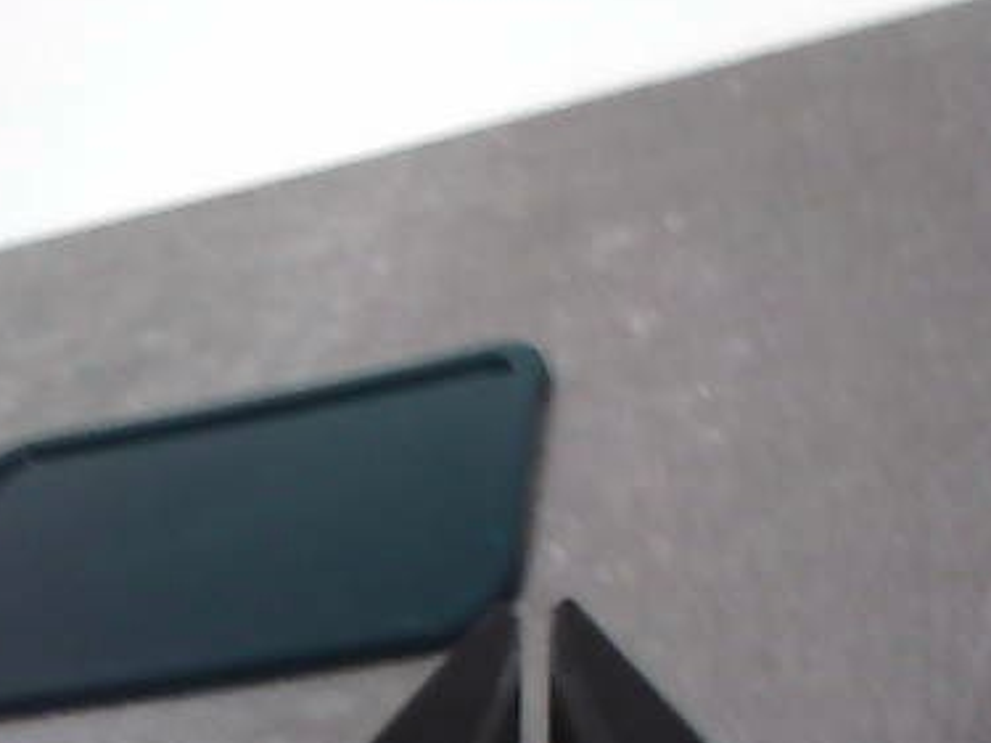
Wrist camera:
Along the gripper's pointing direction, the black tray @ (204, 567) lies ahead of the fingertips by 26.9 cm.
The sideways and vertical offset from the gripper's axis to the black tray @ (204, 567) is 11.7 cm left and 15.4 cm down.
